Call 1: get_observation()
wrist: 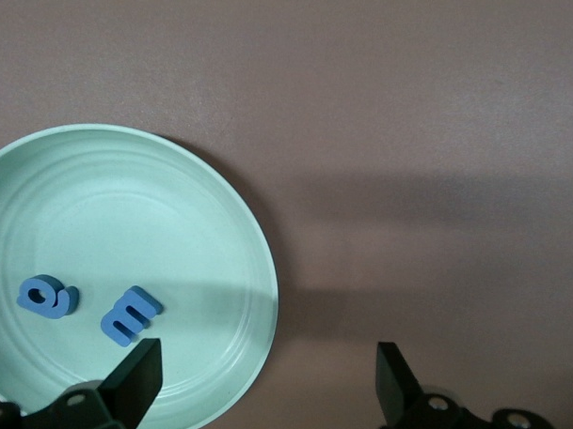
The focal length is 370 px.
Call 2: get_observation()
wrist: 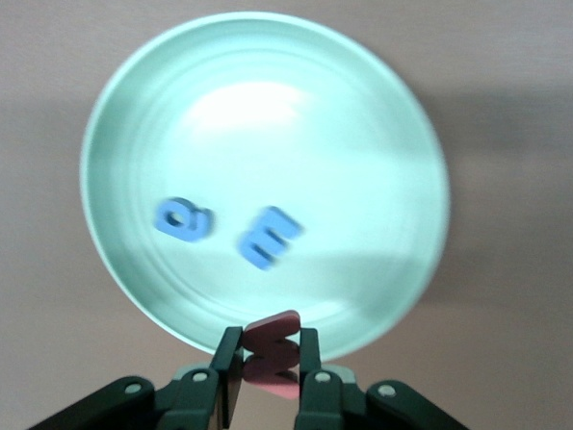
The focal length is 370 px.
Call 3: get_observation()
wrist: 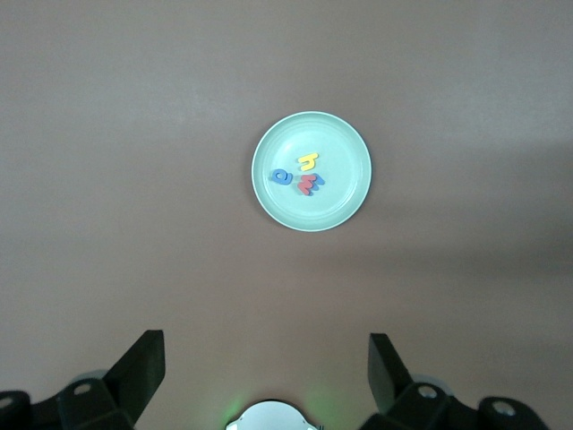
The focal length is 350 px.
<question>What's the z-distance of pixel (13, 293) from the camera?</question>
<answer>Approximately 658 millimetres.</answer>
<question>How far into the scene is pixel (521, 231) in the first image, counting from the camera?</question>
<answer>About 232 millimetres.</answer>
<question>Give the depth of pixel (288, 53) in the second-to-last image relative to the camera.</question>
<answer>Approximately 187 millimetres.</answer>
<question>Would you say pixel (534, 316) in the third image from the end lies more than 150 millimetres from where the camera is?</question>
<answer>Yes</answer>
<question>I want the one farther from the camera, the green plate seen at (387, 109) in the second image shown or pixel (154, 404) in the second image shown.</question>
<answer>I'd go with the green plate seen at (387, 109) in the second image shown.</answer>
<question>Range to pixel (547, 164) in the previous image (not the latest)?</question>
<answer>Close to 197 millimetres.</answer>
